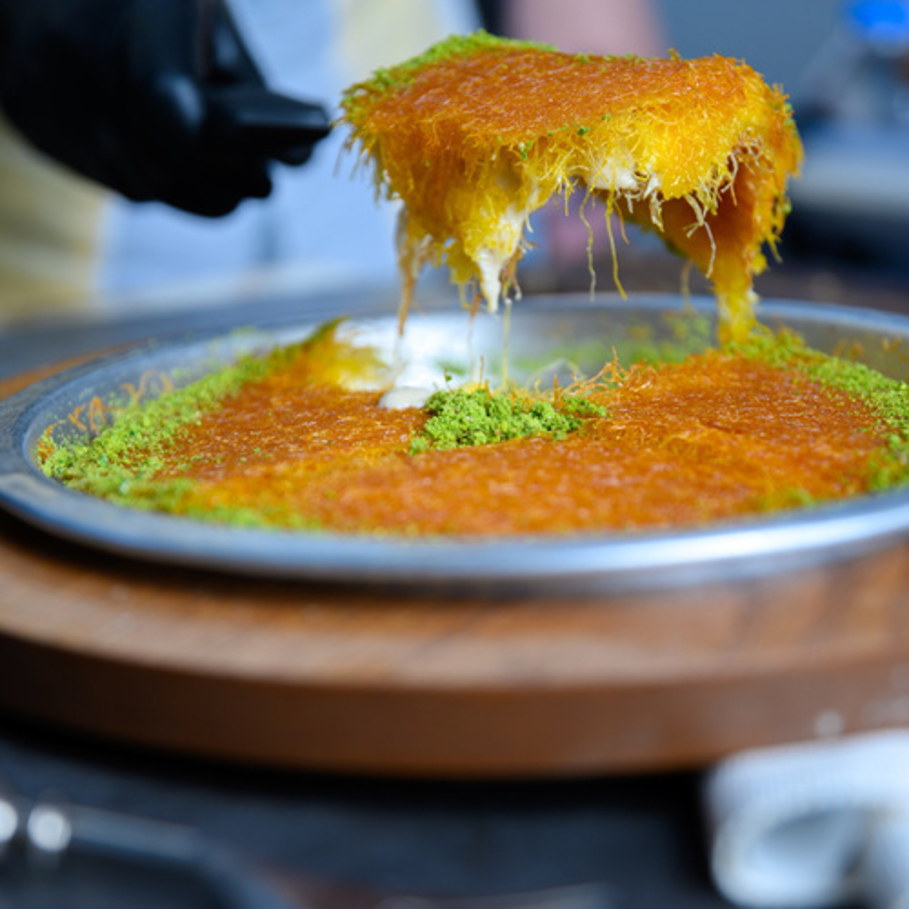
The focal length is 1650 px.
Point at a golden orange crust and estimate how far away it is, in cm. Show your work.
Location: (573, 139)
Edges: (351, 135), (795, 171)
Size in pixels = √((795 − 351)² + (171 − 135)²) = 445 px
Real size ≈ 11.0 cm
Depth = focal length × real size ÷ size in pixels = 1650 × 11.0 ÷ 445 = 40.8 cm
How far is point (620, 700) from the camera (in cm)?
27.9
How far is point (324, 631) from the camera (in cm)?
29.4
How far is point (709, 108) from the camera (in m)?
0.40
